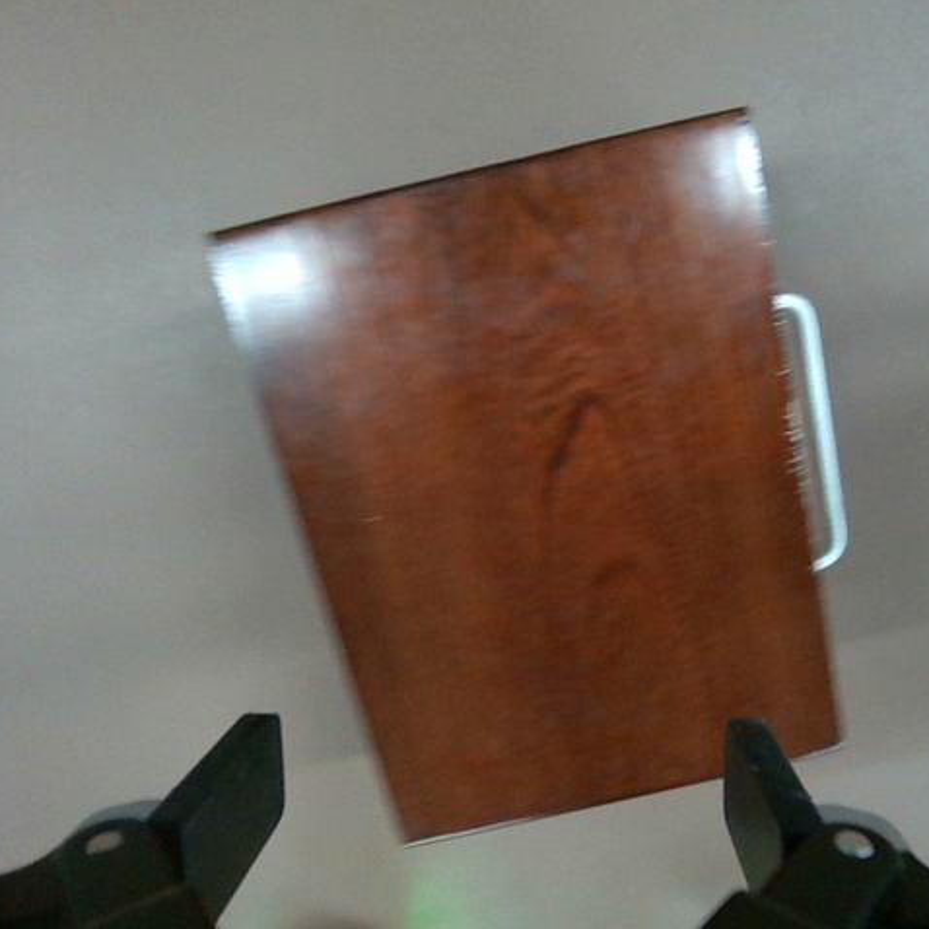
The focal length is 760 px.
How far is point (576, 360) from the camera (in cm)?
36.7
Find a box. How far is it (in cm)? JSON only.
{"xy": [545, 463], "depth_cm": 37.9}
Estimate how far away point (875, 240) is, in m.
0.566
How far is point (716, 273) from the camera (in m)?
0.360
